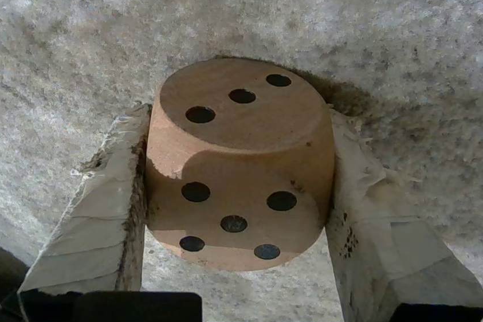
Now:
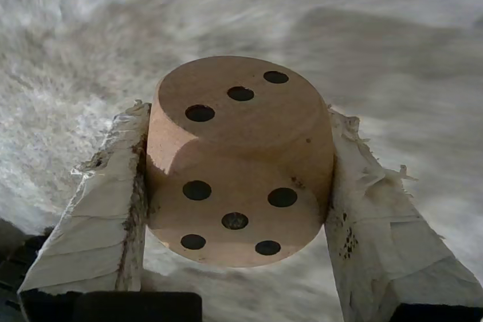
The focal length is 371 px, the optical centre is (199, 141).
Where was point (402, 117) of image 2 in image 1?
out of view
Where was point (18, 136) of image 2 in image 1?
[16, 164]
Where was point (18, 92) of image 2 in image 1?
[13, 108]
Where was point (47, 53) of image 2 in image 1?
[55, 56]
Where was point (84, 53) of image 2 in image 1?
[113, 61]
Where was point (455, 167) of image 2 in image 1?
out of view
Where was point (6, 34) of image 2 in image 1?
out of view
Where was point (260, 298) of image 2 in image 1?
out of view
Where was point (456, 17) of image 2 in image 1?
out of view
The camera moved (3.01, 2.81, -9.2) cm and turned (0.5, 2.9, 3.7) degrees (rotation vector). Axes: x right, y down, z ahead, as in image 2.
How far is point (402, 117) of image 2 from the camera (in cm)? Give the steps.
Match in image 1: out of view, so can't triangulate
Depth by eye ~ 19.8 cm
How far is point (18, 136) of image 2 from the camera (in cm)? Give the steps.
Match in image 1: (16, 164)
Lens distortion: small
Corrected for the turn = (16, 164) rotated by (-0.5, -2.9, -3.7) degrees = (-6, 181)
Shift in y = 181 - 136 = 45 px
Pixels from centre = 181 - 141 = 40 px
Depth = (focal length * move down - pixels from centre * move ahead) / shift = (371 * 2.81 - 40 * (-9.2)) / 45 = (1042.51 - (-368)) / 45 = 1410.51 / 45 = 31.3 cm
